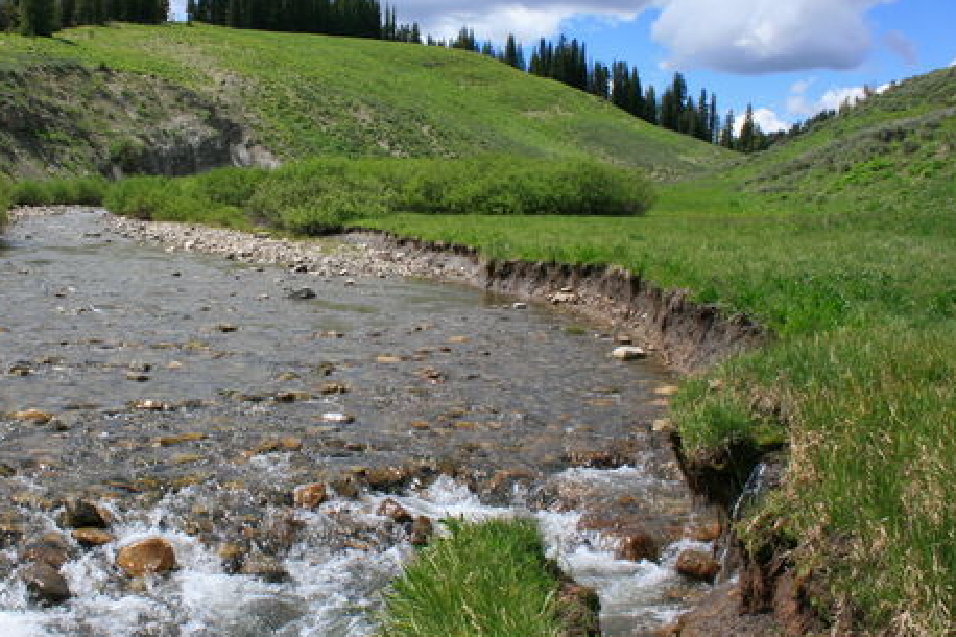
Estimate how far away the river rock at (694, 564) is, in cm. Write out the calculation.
Opposite edges: (674, 566), (720, 566)
Real span ≈ 34.3 cm
Apparent span = 720 - 674 = 46 px
Focal length ≈ 860 px
Distance from the camera = focal length * real span / apparent span = 860 * 34.3 / 46 = 641.3 cm
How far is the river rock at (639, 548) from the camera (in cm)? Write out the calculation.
Opposite edges: (618, 546), (661, 546)
Real span ≈ 33.7 cm
Apparent span = 661 - 618 = 43 px
Distance from the camera = focal length * real span / apparent span = 860 * 33.7 / 43 = 674.0 cm
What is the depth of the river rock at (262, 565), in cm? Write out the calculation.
Opposite edges: (242, 561), (289, 576)
Real span ≈ 37.6 cm
Apparent span = sqrt((289 - 242)^2 + (576 - 561)^2) = 49 px
Distance from the camera = focal length * real span / apparent span = 860 * 37.6 / 49 = 659.9 cm
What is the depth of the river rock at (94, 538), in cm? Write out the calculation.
Opposite edges: (73, 539), (111, 533)
Real span ≈ 30.3 cm
Apparent span = sqrt((111 - 73)^2 + (539 - 533)^2) = 38 px
Distance from the camera = focal length * real span / apparent span = 860 * 30.3 / 38 = 685.7 cm
